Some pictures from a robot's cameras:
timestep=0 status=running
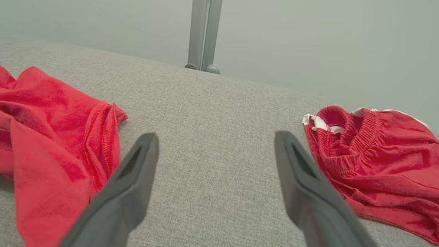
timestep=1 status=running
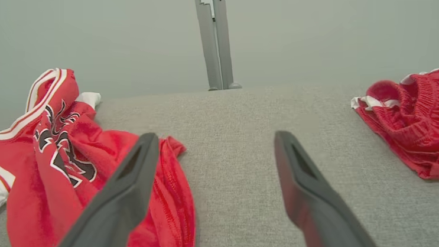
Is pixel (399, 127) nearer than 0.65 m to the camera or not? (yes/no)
yes
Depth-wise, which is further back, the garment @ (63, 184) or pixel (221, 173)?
pixel (221, 173)
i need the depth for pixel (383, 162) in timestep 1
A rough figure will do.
around 0.29 m
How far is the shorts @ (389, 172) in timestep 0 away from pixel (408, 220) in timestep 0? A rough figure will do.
around 0.05 m
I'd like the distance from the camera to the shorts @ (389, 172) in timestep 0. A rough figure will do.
around 0.29 m
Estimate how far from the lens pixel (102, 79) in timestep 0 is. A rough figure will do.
around 0.40 m
